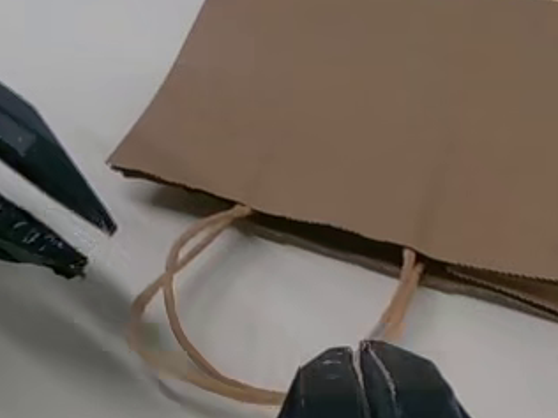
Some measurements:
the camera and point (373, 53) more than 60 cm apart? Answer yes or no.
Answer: no
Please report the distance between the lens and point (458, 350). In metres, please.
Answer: 0.251
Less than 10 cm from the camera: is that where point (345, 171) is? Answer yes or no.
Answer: no
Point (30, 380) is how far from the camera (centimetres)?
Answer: 24.2
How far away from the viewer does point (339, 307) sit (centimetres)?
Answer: 26.6
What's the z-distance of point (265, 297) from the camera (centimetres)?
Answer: 27.0
